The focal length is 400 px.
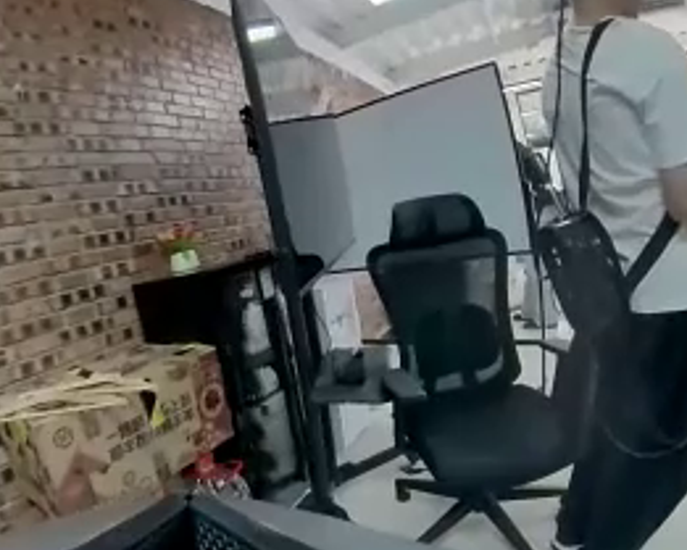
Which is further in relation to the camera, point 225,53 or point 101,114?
point 225,53

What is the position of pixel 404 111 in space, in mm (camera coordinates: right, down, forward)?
(334, -820, 2064)

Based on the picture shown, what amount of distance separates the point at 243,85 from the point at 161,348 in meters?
1.614

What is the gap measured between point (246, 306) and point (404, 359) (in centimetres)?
58.8

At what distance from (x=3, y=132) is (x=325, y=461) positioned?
61.36 inches

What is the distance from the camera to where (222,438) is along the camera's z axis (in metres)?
1.129

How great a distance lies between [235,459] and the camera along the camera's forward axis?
1.212 meters

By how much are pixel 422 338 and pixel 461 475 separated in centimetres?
52.4

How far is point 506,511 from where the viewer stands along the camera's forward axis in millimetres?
1340

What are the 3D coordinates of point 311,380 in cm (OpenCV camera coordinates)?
(-8.9, 32.8, 123.7)

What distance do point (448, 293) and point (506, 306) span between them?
231 mm

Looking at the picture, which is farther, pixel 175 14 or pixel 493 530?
pixel 175 14

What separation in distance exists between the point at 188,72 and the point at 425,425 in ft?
5.942

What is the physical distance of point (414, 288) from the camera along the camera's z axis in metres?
1.465

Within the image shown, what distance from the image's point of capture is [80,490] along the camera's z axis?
0.685m

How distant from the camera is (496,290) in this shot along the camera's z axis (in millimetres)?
1509

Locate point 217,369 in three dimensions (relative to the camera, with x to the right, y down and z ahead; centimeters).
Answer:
(-37.0, 28.9, 113.9)

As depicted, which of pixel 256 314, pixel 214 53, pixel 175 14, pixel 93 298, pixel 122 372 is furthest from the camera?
pixel 214 53

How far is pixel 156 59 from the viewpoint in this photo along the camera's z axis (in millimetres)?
1549

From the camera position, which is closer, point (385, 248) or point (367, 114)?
point (385, 248)

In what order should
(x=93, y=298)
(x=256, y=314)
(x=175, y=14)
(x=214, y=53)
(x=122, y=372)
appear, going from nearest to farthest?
(x=122, y=372) < (x=93, y=298) < (x=256, y=314) < (x=175, y=14) < (x=214, y=53)

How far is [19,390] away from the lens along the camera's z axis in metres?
0.876

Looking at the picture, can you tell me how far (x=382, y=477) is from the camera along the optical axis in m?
1.666
